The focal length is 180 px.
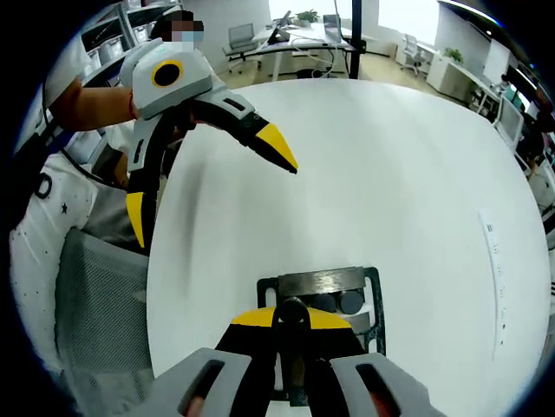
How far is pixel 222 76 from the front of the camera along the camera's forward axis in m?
2.327

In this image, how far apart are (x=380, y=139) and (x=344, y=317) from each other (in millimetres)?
295

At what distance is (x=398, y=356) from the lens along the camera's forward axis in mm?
140

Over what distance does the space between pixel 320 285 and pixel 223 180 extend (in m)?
0.212

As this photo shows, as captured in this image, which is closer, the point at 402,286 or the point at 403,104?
the point at 402,286

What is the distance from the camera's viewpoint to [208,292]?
20.1 cm

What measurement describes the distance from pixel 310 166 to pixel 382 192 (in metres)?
0.112

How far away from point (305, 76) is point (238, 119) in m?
1.879

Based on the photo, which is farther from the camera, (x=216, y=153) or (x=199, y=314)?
(x=216, y=153)

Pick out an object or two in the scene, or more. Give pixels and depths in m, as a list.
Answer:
- dark rubber stopper (290,311): 0.108 m

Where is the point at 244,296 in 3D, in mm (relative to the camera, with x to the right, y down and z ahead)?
(-46, 89, 196)

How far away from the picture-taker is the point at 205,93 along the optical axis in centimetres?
14.4

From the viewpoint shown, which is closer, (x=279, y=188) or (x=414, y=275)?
(x=414, y=275)

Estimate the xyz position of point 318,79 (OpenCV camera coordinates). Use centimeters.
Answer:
(9.6, -39.5, 40.6)

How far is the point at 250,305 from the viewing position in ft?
0.627

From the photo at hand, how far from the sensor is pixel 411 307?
16.4 centimetres

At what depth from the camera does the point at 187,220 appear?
249 millimetres

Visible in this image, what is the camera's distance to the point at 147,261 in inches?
9.30
